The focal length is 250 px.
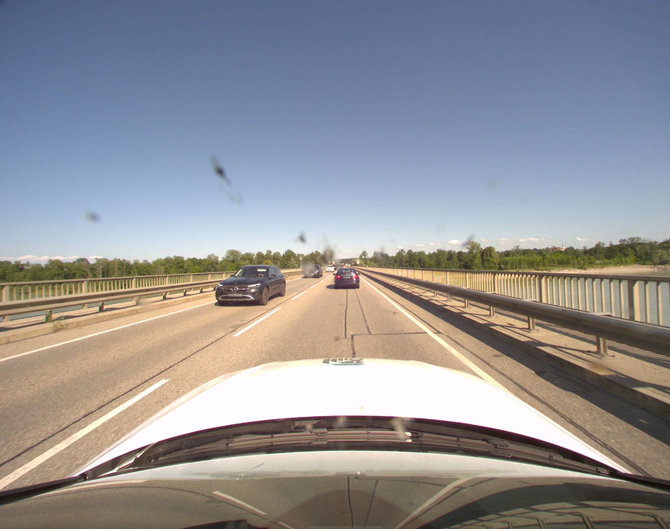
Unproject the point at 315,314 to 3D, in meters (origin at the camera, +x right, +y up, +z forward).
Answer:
(-0.76, -1.61, 7.91)

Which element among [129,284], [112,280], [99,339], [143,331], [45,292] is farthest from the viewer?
[129,284]

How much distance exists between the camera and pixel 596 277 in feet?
15.3

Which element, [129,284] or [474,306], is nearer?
[474,306]

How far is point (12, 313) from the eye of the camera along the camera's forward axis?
5.42 meters

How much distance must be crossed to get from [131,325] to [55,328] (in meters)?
1.43

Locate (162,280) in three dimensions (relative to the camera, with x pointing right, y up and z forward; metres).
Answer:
(-8.42, -0.80, 11.90)

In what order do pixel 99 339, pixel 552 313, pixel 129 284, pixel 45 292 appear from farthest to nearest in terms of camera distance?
pixel 129 284, pixel 45 292, pixel 99 339, pixel 552 313

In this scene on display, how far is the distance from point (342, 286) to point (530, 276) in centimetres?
1027

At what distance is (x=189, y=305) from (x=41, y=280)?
12.9ft

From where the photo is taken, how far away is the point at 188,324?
6.69 m

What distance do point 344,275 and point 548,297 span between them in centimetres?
1066

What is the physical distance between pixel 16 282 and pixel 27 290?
0.33 metres

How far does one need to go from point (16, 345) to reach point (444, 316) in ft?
31.8

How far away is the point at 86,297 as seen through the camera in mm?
7012

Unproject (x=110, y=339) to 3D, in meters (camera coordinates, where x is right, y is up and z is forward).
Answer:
(-4.91, -1.61, 5.37)

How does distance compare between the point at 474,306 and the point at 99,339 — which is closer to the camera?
the point at 99,339

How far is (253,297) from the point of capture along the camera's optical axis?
9.69 meters

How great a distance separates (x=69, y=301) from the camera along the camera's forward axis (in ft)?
21.6

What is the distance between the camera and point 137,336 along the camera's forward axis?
18.3 feet

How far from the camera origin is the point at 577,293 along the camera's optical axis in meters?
5.05

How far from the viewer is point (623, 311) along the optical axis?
14.0ft

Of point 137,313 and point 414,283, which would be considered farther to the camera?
point 414,283
